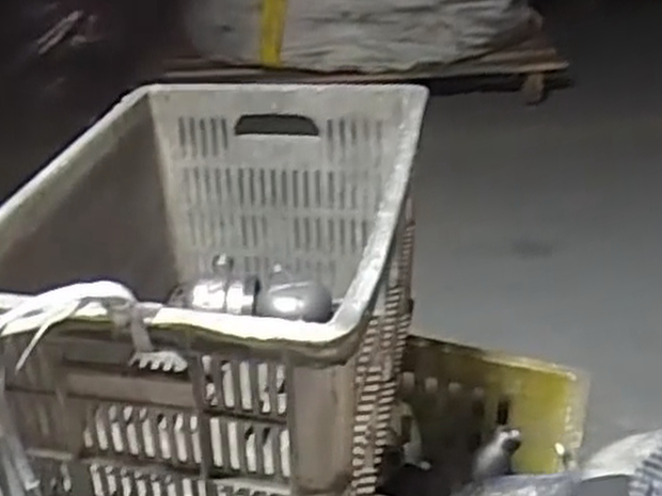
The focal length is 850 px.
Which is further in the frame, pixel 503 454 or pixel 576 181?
pixel 576 181

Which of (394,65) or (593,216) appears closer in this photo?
(593,216)

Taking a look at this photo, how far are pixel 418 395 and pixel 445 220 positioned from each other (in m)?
0.81

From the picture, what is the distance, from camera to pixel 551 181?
2.11 m

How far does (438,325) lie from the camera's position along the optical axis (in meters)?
1.74

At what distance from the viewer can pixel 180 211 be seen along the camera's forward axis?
1.03 metres

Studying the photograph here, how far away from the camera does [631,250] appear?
6.356ft

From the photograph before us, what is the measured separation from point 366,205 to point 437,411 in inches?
11.50

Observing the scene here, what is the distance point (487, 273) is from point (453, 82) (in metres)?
0.96

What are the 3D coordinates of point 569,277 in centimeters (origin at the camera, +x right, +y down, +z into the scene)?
(48.5, 6.7, 187.6)

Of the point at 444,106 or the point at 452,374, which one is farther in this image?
the point at 444,106

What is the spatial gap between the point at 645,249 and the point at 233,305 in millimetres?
1250

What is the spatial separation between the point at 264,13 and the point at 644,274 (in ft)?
4.30

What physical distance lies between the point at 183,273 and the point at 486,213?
101.4cm

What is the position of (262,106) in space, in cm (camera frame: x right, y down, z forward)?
(-8.0, -15.8, 97.0)

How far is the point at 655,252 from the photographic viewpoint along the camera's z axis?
1922 millimetres

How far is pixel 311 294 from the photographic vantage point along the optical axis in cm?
91.4

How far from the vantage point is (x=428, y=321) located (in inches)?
68.46

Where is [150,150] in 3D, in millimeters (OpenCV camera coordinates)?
(-209, -112, 971)

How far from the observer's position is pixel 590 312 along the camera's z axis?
6.069 feet

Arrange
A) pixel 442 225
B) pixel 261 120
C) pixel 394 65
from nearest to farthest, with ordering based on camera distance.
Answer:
pixel 261 120 < pixel 442 225 < pixel 394 65

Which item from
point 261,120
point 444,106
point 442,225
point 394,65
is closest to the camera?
point 261,120

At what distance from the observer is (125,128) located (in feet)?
2.93
